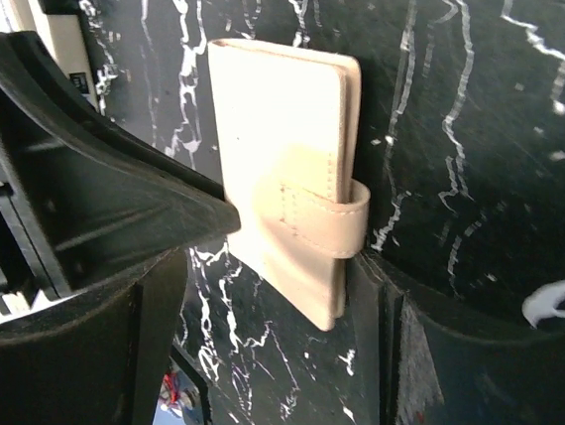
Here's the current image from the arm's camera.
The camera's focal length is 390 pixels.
From fingertips to the card holder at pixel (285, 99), what's the distance (meters)? Answer in JSON.

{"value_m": 0.058}

